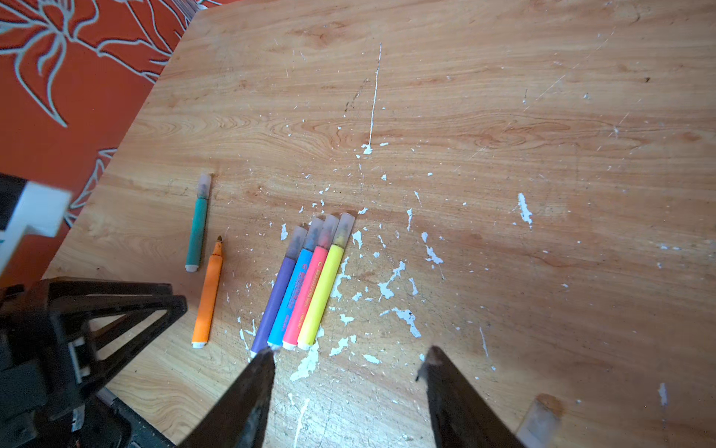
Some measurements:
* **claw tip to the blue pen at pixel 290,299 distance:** 18.0 cm.
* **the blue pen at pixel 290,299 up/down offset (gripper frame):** 10.2 cm down.
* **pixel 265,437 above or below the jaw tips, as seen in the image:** Below.
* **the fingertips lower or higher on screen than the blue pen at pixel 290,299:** Lower.
